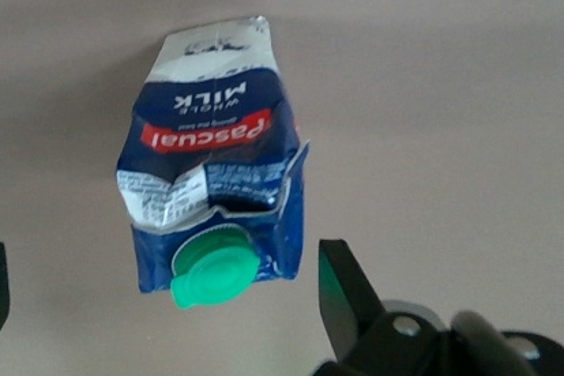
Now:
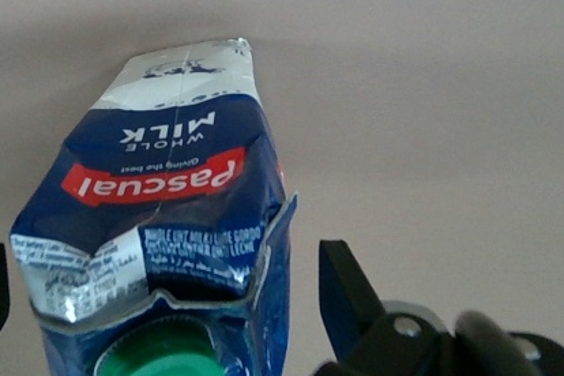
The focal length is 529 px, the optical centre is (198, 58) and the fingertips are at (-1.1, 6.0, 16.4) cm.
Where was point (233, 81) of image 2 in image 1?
[257, 56]
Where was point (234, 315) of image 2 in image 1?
[267, 221]
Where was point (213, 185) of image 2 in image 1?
[248, 137]
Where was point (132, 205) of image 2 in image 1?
[191, 151]
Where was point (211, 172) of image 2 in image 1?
[247, 127]
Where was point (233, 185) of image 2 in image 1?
[263, 136]
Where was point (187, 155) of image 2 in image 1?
[227, 116]
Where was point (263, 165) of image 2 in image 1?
[284, 121]
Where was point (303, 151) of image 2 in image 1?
[314, 110]
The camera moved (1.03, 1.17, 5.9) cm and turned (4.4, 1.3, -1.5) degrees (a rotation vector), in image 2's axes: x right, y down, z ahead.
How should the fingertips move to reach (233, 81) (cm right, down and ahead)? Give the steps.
Same point in image 1: (257, 56)
Lens distortion: small
Corrected for the turn = (257, 56) rotated by (-4.4, -1.3, 1.5) degrees = (245, 98)
Shift in y = 98 - 81 = 17 px
Pixels from centre = 98 - 58 = 40 px
Depth = (focal length × move down - pixels from centre × move ahead) / shift = (529 × 1.17 - 40 × 5.9) / 17 = (618.93 - 236) / 17 = 382.93 / 17 = 22.5 cm
Right of the camera = (x - centre x) × depth / focal length = (233 - 198) × 22.5 / 529 = 1.5 cm
Down from the camera = (y - centre y) × depth / focal length = (81 - 58) × 22.5 / 529 = 1.0 cm
Offset = (right, down, depth) - fingertips = (1.5, 1.0, 22.5) - (-1.1, 6.0, 16.4) = (2.6, -5.0, 6.1) cm
Between the fingers? no
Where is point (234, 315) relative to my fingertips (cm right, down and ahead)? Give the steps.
Same point in image 1: (267, 221)
Lens distortion: small
Corrected for the turn = (267, 221) rotated by (-4.4, -1.3, 1.5) degrees = (252, 268)
Shift in y = 268 - 315 = -47 px
Pixels from centre = 268 - 58 = 210 px
Depth = (focal length × move down - pixels from centre × move ahead) / shift = (529 × 1.17 - 210 × 5.9) / (-47) = (618.93 - 1239) / (-47) = -620.07 / (-47) = 13.2 cm
Right of the camera = (x - centre x) × depth / focal length = (234 - 198) × 13.2 / 529 = 0.9 cm
Down from the camera = (y - centre y) × depth / focal length = (315 - 58) × 13.2 / 529 = 6.4 cm
Offset = (right, down, depth) - fingertips = (0.9, 6.4, 13.2) - (-1.1, 6.0, 16.4) = (2.0, 0.4, -3.2) cm
Between the fingers? maybe
